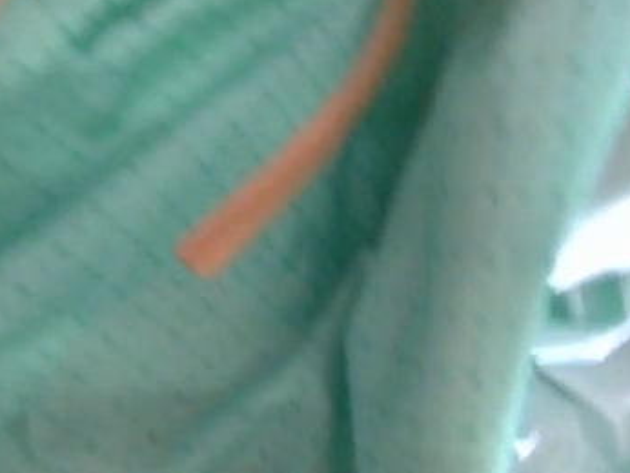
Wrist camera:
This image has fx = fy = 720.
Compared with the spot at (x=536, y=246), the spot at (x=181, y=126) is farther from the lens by 24 millimeters.
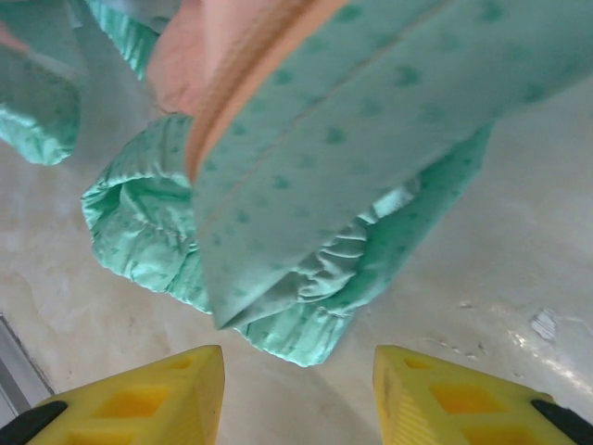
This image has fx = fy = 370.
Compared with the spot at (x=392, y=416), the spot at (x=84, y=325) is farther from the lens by 74 millimeters.
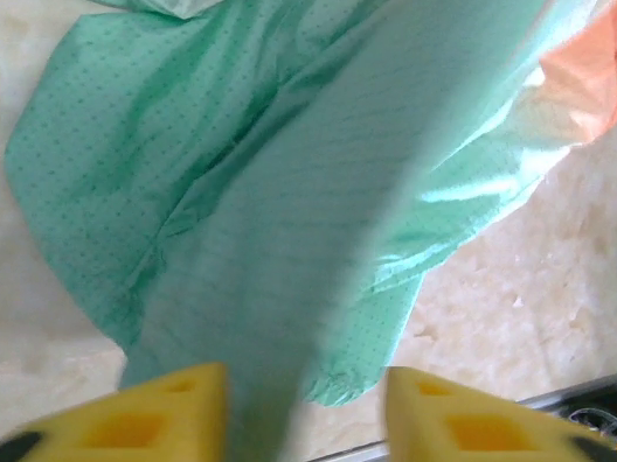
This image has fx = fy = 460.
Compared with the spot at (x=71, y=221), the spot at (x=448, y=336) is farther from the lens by 163 millimeters.
